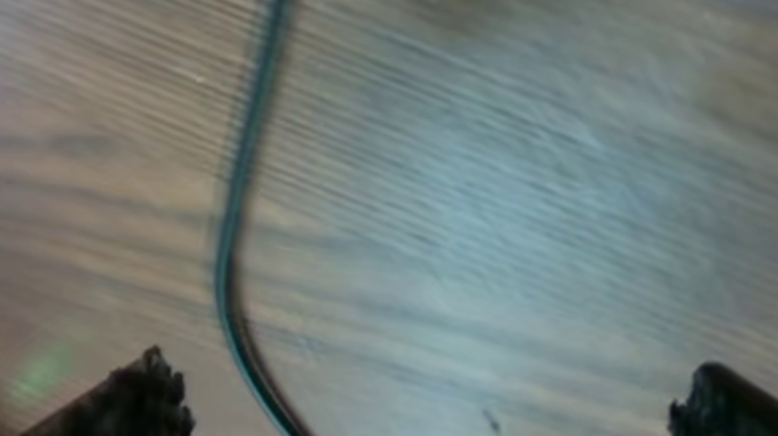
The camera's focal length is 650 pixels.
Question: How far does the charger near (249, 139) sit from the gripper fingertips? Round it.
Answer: About 9 cm

